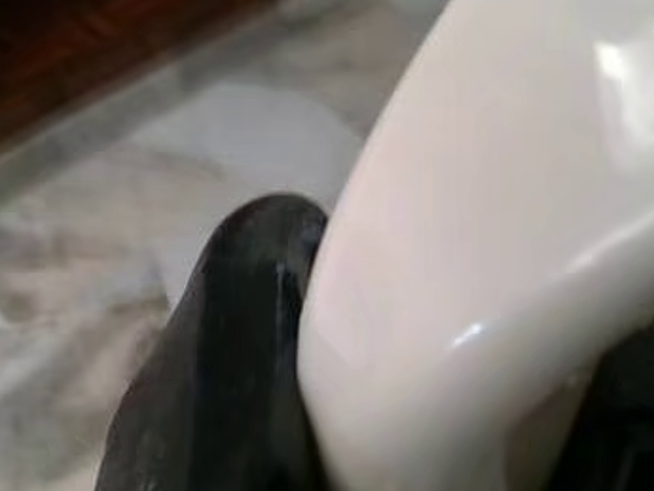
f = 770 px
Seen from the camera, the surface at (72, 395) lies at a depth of 108.9 cm.
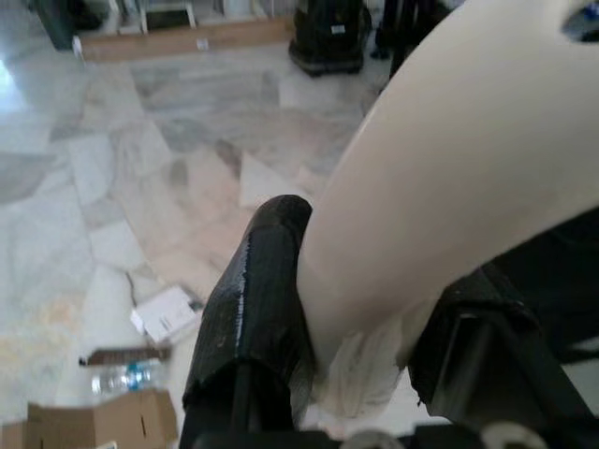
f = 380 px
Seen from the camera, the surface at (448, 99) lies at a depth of 7.1 cm.
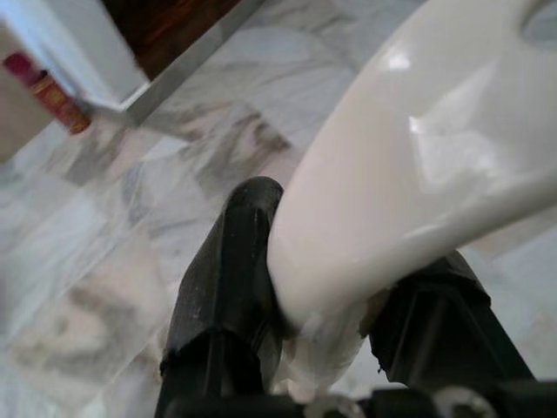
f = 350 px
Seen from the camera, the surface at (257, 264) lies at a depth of 6.1 cm.
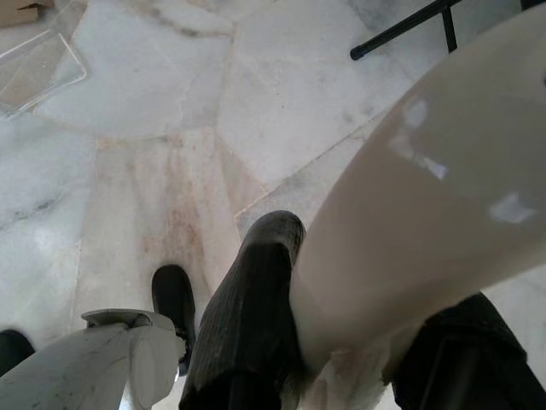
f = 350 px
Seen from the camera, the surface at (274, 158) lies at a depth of 70.6 cm.
